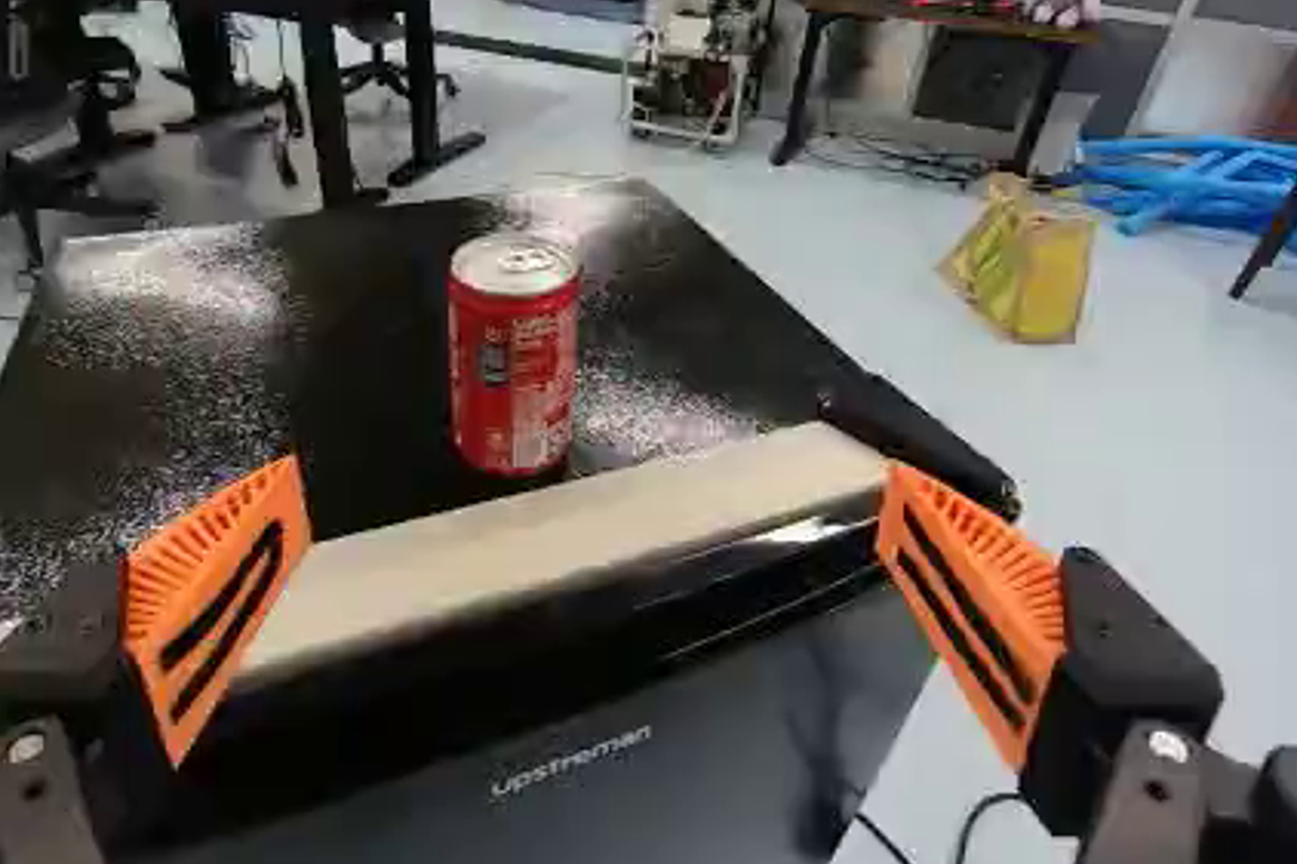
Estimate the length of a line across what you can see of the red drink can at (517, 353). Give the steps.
Real size ≈ 5.5 cm
Edges: (450, 353), (576, 353)
Size in pixels = 576 − 450 = 126 px
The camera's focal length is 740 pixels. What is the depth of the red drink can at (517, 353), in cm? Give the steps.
Distance from the camera = focal length × real size / size in pixels = 740 × 5.5 / 126 = 32.3 cm
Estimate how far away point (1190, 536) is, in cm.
144.5
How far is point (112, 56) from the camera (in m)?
2.132
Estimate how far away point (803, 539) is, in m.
0.340
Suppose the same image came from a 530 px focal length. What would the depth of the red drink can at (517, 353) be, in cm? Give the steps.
Distance from the camera = focal length × real size / size in pixels = 530 × 5.5 / 126 = 23.1 cm
